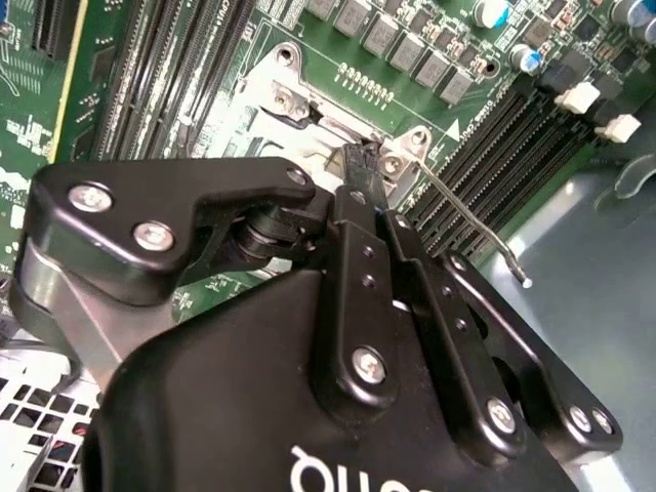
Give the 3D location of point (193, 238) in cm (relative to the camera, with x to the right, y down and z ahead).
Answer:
(-2.5, -0.1, 7.8)

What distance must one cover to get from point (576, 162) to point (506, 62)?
51mm

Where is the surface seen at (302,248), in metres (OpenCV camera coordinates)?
(-0.007, 0.001, 0.122)

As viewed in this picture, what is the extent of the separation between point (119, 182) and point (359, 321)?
53mm

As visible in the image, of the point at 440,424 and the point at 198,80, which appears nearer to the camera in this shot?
the point at 440,424

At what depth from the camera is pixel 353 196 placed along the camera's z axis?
5.23 inches

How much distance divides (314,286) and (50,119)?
128 millimetres

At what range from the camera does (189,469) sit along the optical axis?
4.8 cm

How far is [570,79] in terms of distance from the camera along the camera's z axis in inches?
4.85

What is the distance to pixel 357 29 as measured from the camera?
12.8 cm

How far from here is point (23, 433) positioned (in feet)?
0.766

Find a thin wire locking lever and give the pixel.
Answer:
(462, 209)

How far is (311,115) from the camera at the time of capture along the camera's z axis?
0.476ft

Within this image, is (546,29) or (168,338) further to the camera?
(546,29)

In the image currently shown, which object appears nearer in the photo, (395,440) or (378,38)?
(395,440)

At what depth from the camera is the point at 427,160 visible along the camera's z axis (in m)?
0.157

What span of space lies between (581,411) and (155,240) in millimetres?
99

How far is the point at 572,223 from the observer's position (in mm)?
159
